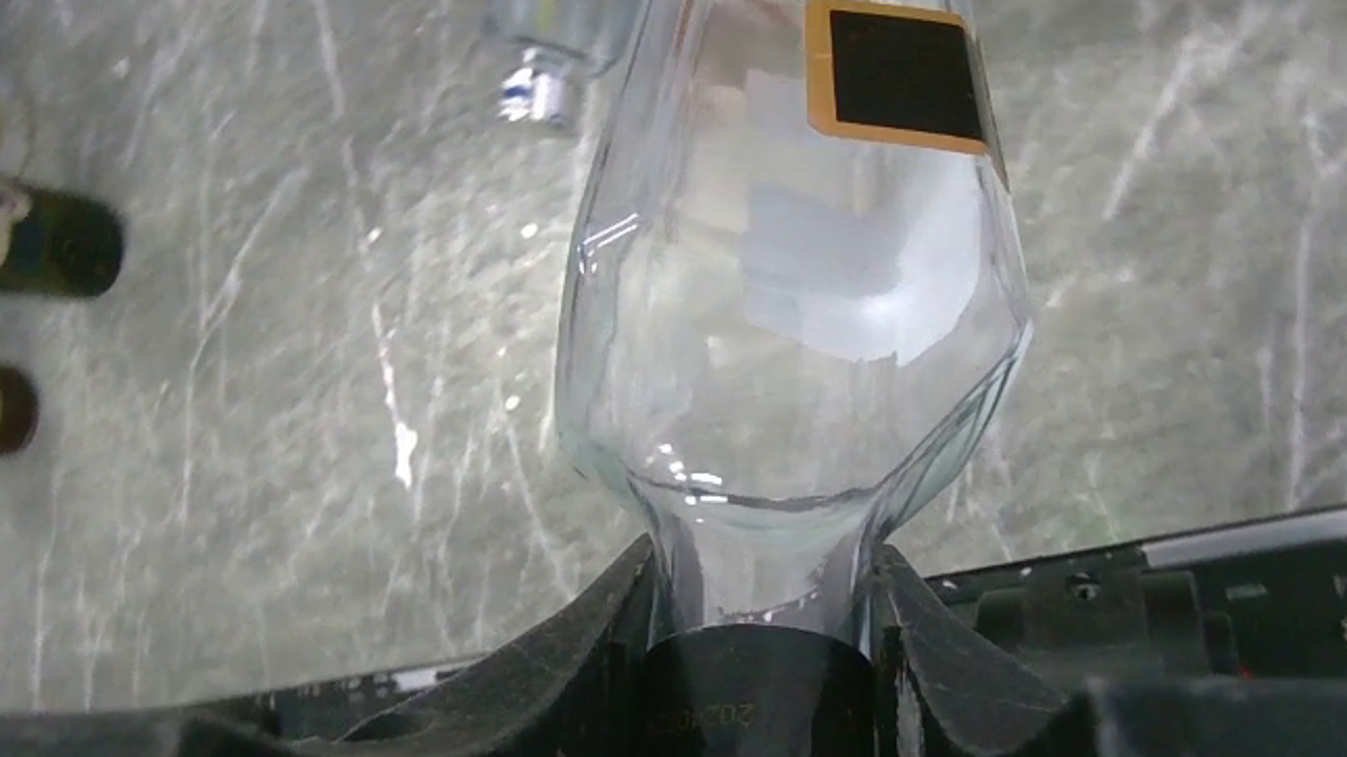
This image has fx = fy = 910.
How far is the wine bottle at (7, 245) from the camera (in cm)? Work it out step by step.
True size ≈ 6.8 cm
Edge pixels: (0, 288), (19, 181)
Size in pixels = √((19 − 0)² + (288 − 181)²) = 109 px
Distance from the camera = focal length × true size / size in pixels = 910 × 6.8 / 109 = 56.8 cm
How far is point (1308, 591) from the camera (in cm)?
36.1
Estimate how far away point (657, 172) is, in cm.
13.9
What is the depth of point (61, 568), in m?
0.640
